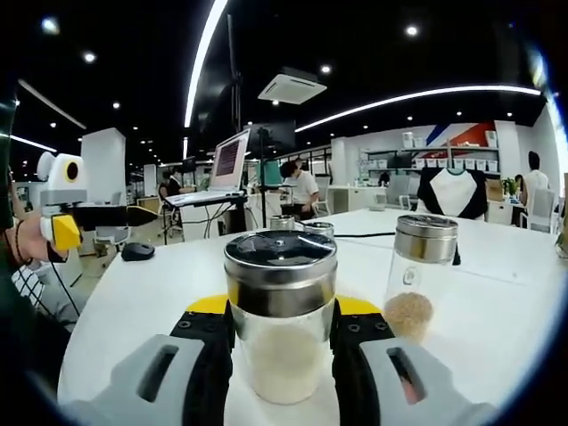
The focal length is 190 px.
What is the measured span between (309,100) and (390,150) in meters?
2.712

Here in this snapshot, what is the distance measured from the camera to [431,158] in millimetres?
3540

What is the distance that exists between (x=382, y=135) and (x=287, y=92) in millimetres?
3547

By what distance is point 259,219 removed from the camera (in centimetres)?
209.1

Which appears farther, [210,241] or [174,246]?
[210,241]

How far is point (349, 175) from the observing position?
19.346 ft

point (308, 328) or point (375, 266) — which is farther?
point (375, 266)

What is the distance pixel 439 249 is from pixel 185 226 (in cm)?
195.1

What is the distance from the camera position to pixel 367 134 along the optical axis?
5.191 meters

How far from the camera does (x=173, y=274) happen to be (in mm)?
290

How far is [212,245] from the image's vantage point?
459 mm

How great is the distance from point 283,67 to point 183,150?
4150mm

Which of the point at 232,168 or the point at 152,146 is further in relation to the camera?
the point at 152,146

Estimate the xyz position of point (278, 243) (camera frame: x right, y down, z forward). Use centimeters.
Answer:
(-0.2, 1.4, 8.6)

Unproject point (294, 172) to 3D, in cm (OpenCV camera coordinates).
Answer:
(14.6, -55.4, 253.2)

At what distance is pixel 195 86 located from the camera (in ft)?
6.819

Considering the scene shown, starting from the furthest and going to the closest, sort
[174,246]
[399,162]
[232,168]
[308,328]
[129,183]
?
[129,183]
[399,162]
[232,168]
[174,246]
[308,328]

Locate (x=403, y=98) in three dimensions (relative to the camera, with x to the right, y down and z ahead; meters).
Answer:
(2.201, -2.105, 2.462)

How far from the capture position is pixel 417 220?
0.114m

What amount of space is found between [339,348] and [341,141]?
638.4cm

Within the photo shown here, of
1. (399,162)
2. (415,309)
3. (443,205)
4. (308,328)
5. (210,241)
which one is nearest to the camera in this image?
(308,328)

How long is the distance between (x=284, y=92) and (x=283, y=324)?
3419 millimetres

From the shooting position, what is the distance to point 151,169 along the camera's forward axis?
464.2cm
